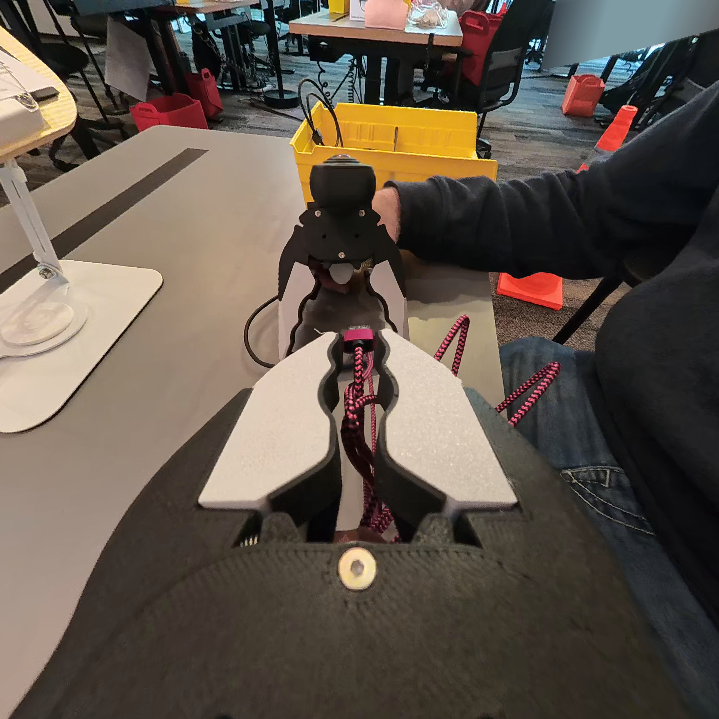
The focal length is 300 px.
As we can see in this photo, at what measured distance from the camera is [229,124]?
108.99 inches

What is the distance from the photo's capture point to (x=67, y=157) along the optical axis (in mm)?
2201

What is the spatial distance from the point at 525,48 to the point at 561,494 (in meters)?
2.91

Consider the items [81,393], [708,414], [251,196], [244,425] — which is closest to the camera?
[244,425]

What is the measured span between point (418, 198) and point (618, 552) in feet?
1.21

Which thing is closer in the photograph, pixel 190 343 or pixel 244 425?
pixel 244 425

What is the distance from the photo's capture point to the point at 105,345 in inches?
12.43

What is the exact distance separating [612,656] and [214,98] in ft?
12.81

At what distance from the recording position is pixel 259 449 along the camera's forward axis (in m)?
0.07

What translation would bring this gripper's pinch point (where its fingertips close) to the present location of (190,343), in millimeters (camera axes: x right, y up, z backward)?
(-183, 6, -184)

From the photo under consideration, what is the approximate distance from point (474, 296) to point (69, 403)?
1.467 feet

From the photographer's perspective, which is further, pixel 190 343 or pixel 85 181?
pixel 85 181

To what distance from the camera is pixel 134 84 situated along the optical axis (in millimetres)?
2607

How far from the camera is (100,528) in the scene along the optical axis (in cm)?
22.0

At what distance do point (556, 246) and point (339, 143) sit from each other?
1.366ft

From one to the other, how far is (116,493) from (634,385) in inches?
16.52

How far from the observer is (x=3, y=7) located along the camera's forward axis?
1.45 metres

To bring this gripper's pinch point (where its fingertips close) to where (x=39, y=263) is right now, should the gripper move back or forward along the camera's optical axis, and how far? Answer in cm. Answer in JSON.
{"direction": "forward", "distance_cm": 19.9}

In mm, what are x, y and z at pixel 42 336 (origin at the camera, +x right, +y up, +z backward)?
(-326, 24, -311)

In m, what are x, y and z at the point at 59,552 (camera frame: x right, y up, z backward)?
(-0.209, -0.134, -0.210)

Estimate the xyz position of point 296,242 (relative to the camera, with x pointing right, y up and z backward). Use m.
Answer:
(-0.059, 0.110, -0.282)

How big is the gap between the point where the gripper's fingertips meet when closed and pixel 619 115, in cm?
142.6

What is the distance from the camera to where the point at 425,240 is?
375 mm

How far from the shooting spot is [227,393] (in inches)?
11.45

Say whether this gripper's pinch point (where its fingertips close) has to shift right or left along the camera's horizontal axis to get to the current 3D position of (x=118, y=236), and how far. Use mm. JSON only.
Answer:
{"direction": "left", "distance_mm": 352}

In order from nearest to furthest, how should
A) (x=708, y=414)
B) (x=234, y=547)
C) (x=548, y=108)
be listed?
(x=234, y=547), (x=708, y=414), (x=548, y=108)

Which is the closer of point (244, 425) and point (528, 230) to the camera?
point (244, 425)
